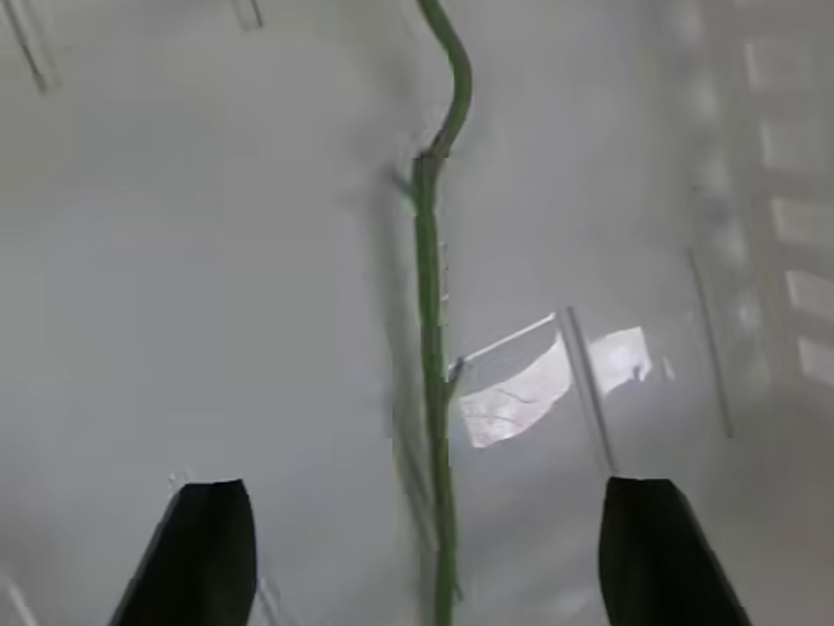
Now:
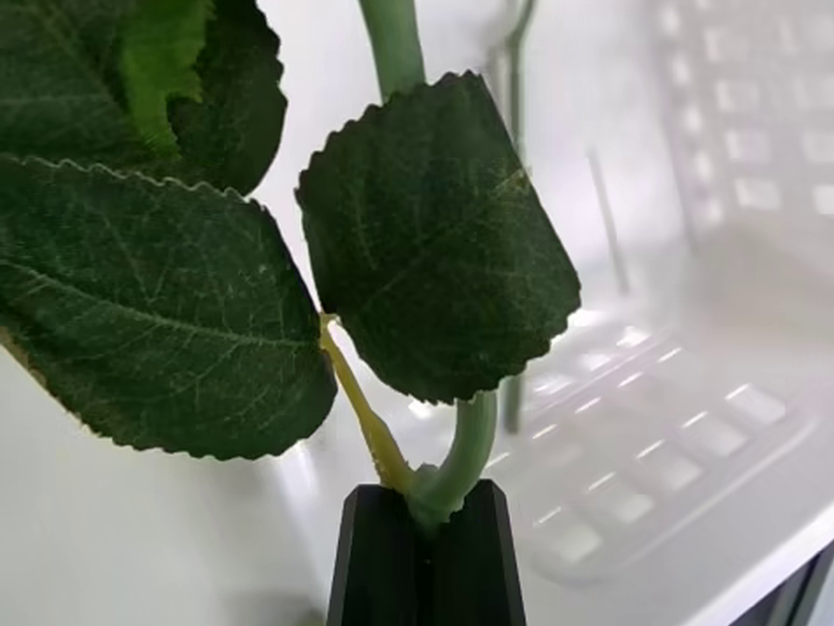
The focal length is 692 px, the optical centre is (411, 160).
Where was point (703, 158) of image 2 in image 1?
[748, 299]
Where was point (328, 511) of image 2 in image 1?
out of view
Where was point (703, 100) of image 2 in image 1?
[752, 218]
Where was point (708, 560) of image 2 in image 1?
out of view
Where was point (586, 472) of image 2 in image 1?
out of view
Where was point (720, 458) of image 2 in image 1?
out of view
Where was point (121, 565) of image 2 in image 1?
out of view
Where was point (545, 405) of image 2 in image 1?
out of view
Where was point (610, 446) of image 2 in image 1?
out of view
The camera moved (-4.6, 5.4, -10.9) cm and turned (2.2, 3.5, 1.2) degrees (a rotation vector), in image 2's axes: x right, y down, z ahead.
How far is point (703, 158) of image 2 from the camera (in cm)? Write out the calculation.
Match in image 1: (748, 299)
Lens distortion: small
Without the rotation = (748, 299) rotated by (-2.2, -3.5, -1.2) degrees = (703, 316)
Disparity in y = 316 - 158 = 158 px
Pixels from centre = 316 - 160 = 156 px
Depth = (focal length × move down - pixels from centre × move ahead) / disparity = (692 × 5.4 - 156 × (-10.9)) / 158 = (3736.8 - (-1700.4)) / 158 = 5437.2 / 158 = 34.4 cm
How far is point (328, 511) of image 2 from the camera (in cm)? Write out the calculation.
Match in image 1: out of view, so can't triangulate
Depth ≈ 28.8 cm
